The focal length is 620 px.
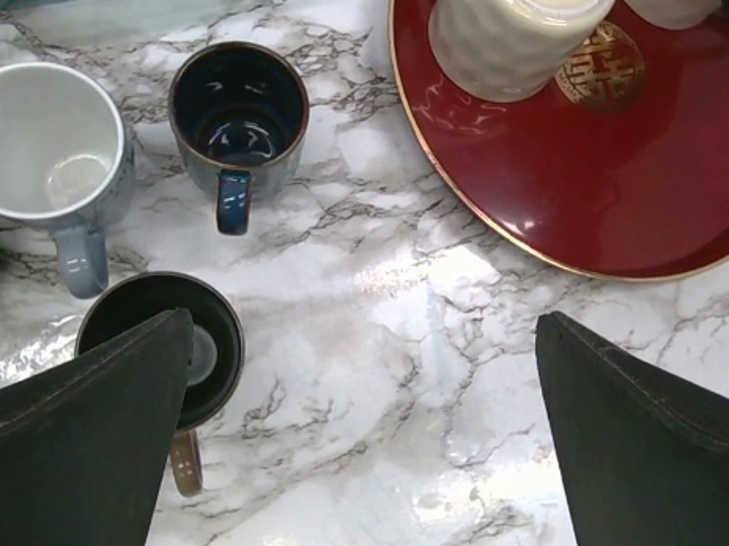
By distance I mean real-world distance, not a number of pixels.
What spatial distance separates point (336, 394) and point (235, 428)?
0.057 meters

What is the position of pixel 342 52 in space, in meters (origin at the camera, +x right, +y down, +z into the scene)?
(-0.014, -0.137, 0.380)

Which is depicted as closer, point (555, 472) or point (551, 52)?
point (551, 52)

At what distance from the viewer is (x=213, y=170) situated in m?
0.283

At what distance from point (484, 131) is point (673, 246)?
14.6cm

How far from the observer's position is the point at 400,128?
0.379 meters

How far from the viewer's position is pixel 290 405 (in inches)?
13.62

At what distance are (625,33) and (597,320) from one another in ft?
0.660

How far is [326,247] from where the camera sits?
361mm

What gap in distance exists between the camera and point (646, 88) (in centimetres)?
41.0

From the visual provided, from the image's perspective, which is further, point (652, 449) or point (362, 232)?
point (362, 232)

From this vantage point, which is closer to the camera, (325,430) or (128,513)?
(128,513)

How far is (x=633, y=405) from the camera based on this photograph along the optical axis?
91mm

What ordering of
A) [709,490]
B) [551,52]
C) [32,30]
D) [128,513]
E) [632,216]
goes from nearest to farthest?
[709,490]
[128,513]
[551,52]
[32,30]
[632,216]

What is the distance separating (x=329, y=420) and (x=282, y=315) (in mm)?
65

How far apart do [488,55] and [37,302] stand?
0.920 ft

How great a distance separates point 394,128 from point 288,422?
18.5cm

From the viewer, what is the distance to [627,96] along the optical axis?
407 mm

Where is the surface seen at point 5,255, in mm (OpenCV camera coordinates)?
(-190, -9, 331)

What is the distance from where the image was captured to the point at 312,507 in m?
0.340

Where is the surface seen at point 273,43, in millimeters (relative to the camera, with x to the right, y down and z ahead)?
(-56, -141, 373)

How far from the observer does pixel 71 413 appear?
9.7 centimetres

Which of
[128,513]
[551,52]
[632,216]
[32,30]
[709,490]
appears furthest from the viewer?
[632,216]
